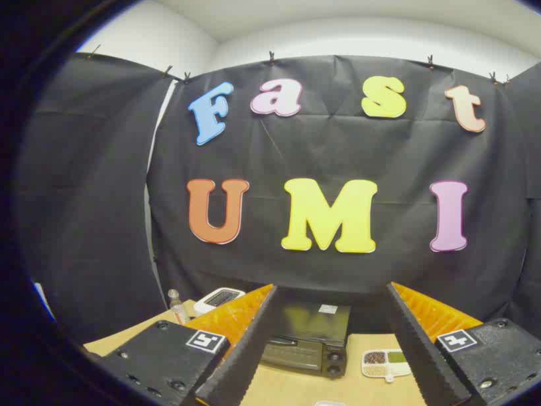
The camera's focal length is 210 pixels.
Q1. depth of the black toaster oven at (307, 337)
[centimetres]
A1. 40.5 centimeters

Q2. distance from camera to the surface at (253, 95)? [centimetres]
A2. 92.2 centimeters

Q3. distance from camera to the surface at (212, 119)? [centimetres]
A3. 98.3 centimeters

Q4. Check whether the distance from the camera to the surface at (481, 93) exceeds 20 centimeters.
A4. yes

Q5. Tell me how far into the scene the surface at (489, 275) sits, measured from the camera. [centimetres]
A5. 45.7 centimeters

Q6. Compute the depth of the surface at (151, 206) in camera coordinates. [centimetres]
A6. 105.8 centimeters

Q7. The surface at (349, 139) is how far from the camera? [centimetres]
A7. 76.1 centimeters

